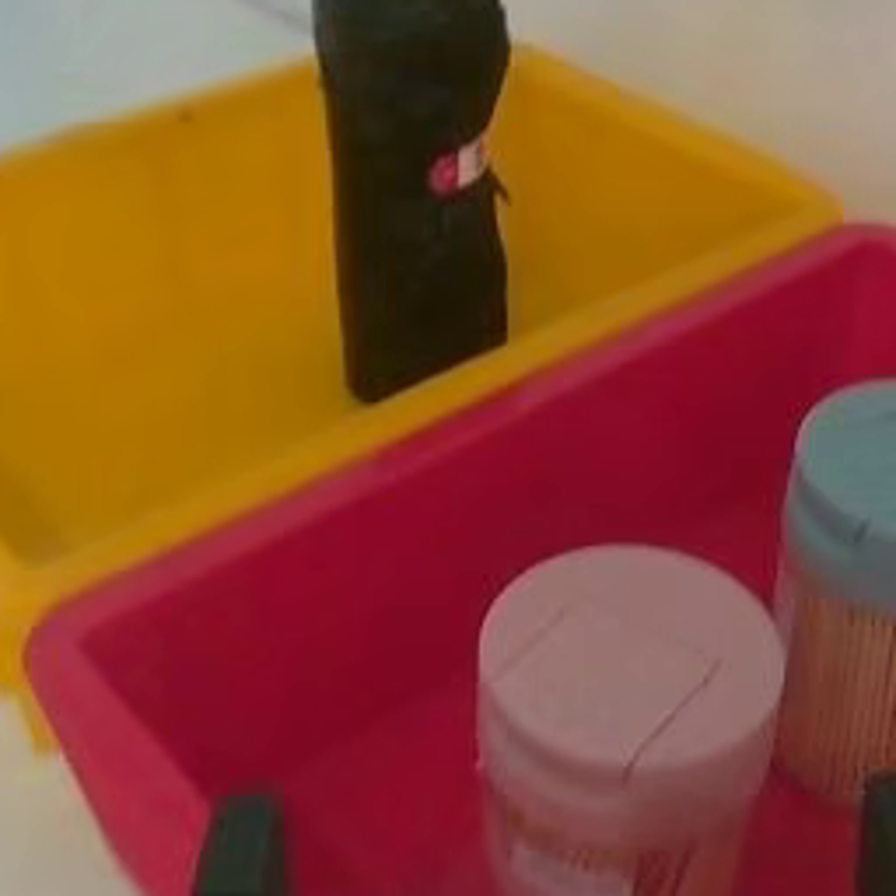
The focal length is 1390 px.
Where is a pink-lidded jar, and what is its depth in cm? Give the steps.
Pixel: (575, 869)
Edges: (484, 787), (761, 787)
Apparent size = 761 - 484 = 277 px
Actual size ~ 4.5 cm
Depth = focal length * actual size / apparent size = 1390 * 4.5 / 277 = 22.6 cm
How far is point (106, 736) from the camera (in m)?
0.230
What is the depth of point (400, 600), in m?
0.301
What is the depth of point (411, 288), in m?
0.381
